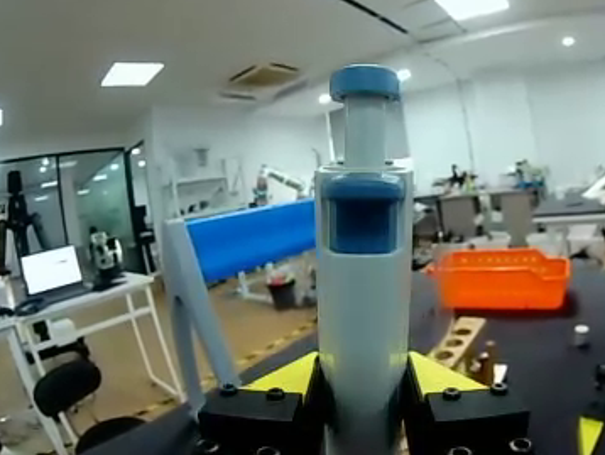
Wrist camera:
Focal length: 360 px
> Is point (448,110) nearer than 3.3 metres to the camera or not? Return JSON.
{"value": false}
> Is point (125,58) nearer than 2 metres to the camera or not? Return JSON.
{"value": false}
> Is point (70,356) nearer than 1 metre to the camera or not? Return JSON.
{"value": false}
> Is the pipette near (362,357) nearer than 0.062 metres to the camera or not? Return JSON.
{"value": false}
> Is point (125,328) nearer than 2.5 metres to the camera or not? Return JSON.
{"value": false}
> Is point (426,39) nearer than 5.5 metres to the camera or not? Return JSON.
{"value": true}
